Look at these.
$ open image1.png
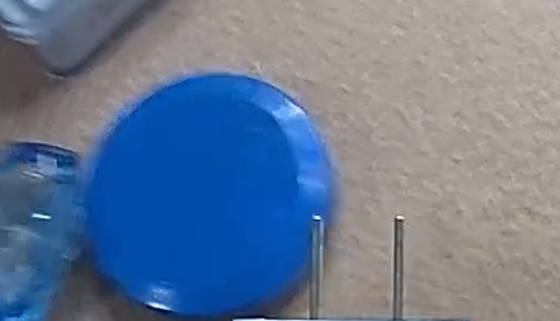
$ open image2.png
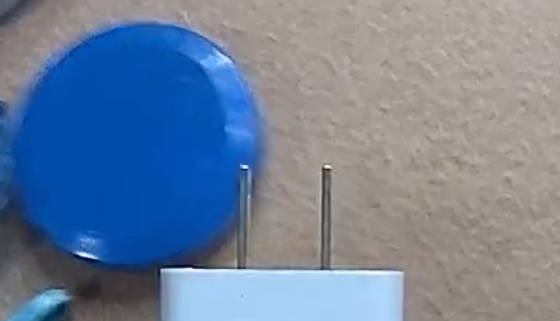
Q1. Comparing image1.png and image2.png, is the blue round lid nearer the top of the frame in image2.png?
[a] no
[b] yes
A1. [b]

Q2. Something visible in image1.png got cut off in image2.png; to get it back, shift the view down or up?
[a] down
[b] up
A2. [b]

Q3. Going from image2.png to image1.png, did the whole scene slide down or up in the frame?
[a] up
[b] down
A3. [b]

